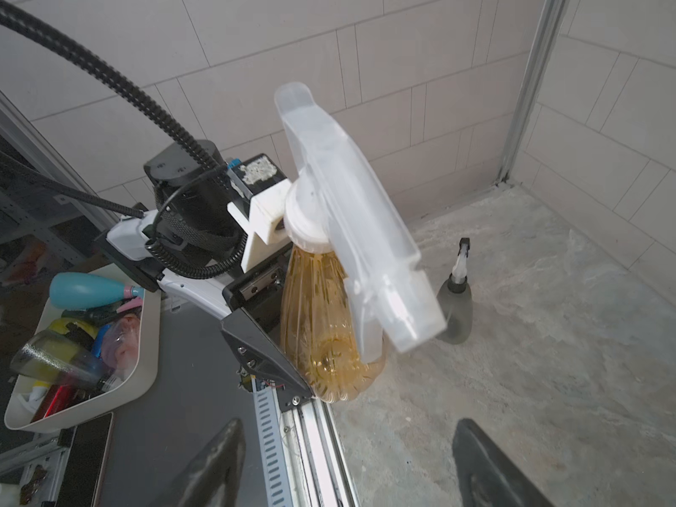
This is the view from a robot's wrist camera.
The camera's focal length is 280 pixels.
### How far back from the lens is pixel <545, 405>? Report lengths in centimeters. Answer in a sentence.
That's 47.3 centimetres.

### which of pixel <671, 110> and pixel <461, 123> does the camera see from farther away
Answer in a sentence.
That's pixel <461, 123>.

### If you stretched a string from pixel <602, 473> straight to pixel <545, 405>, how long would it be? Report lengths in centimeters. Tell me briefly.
About 10.4 centimetres, straight-line.

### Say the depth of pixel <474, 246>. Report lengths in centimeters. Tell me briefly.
71.3 centimetres or so.

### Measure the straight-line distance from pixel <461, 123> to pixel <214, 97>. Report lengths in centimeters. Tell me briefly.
Roughly 58.6 centimetres in a straight line.

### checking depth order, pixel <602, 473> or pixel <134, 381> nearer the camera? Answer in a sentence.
Pixel <602, 473> is closer.

